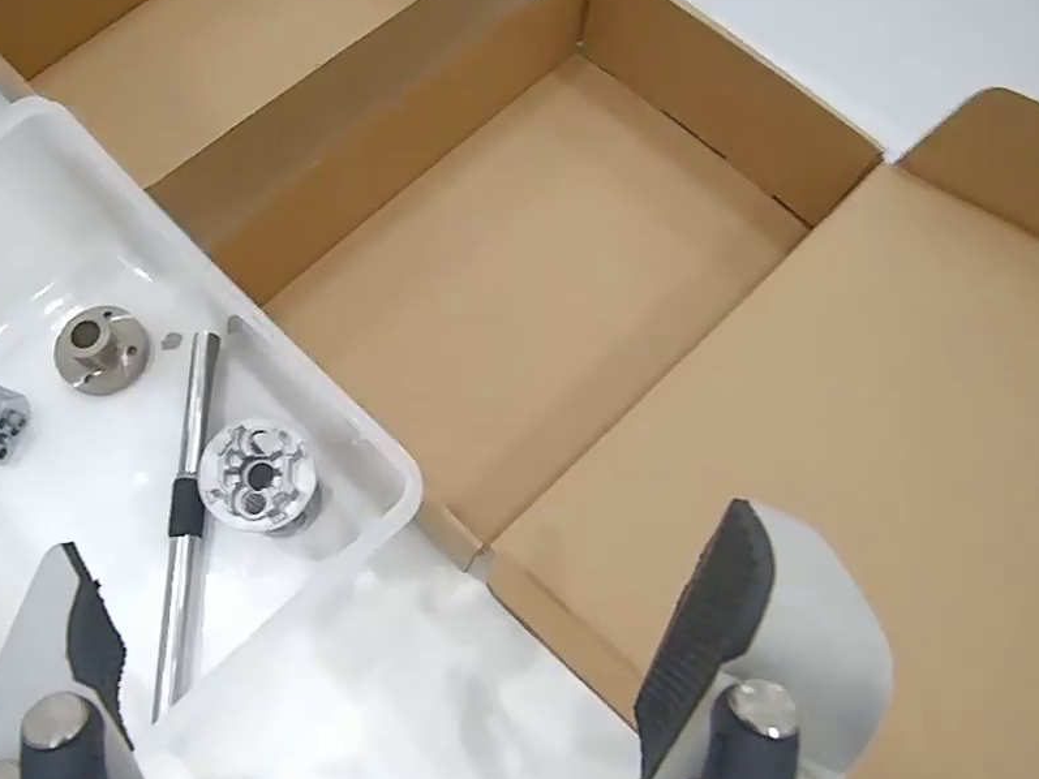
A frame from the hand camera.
If a robot mixed up left and right and fetched what it thought was the right one of the flanged hub and the round slotted disc in this image, which would it bring, the round slotted disc or the flanged hub?

The flanged hub.

Suppose an object were set at the exact midpoint of the flanged hub and the round slotted disc. Would it show up left of the flanged hub in the image?

No.

